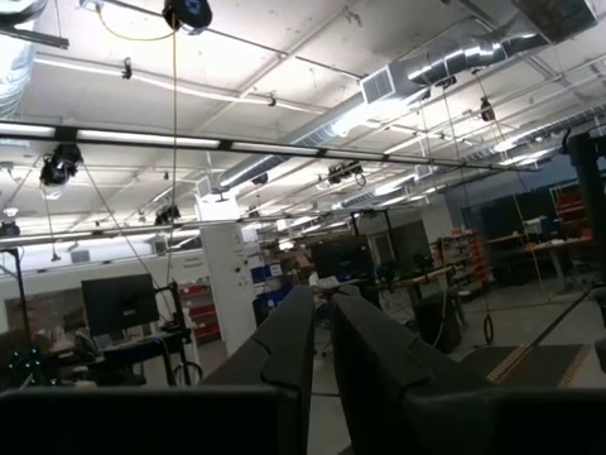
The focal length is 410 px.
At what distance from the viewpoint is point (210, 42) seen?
8.716ft

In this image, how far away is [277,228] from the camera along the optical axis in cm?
504.0

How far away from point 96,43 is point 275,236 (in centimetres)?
303.6

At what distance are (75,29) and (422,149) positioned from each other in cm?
385.6

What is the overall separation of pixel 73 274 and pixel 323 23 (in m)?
3.748

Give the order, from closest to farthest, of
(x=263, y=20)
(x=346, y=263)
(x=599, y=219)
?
(x=599, y=219), (x=263, y=20), (x=346, y=263)

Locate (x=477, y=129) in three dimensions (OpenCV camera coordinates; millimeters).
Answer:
(1988, -1115, 4751)

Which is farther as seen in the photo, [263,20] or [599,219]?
[263,20]

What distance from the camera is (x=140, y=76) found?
2.763 meters

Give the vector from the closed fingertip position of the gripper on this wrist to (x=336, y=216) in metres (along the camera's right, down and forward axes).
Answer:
(0.393, -0.149, 4.884)

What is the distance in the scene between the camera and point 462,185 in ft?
16.194

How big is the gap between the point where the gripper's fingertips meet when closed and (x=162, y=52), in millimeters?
2908

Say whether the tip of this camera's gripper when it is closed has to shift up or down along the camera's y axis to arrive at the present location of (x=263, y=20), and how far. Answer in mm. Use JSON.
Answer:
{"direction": "up", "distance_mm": 1331}

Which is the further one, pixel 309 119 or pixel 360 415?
pixel 309 119

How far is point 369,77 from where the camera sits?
341.0cm

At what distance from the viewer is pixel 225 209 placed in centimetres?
491.7

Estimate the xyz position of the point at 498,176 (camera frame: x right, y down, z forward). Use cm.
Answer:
(226.4, -59.4, 485.4)

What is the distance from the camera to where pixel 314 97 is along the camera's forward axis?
3703mm

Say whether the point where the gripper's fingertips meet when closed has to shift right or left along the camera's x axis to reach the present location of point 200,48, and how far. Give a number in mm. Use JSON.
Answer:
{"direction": "left", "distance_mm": 690}

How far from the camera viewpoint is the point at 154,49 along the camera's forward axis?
2570 mm

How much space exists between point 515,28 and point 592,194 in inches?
99.59

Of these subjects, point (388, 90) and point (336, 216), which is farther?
point (336, 216)

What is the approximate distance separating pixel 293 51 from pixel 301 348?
3.160 meters

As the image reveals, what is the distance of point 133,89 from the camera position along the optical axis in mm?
2919

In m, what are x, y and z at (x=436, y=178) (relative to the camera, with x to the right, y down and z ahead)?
(1.590, -0.581, 4.982)

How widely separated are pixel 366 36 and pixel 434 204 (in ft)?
8.172

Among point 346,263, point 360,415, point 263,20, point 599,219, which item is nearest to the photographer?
point 360,415
